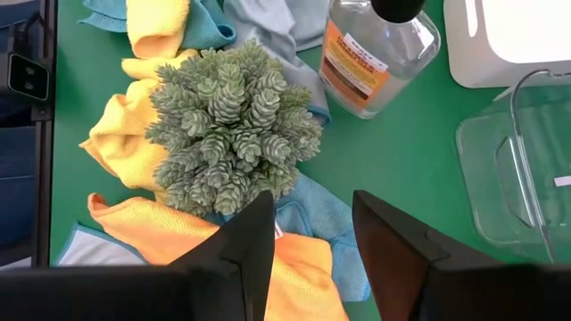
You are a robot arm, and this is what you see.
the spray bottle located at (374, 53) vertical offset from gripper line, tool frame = Up: 5 cm.
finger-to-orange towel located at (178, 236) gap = 16 cm.
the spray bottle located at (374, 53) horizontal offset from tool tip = Right: 5 cm.
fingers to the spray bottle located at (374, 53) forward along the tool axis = 12 cm.
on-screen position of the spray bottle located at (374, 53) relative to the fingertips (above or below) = Above.
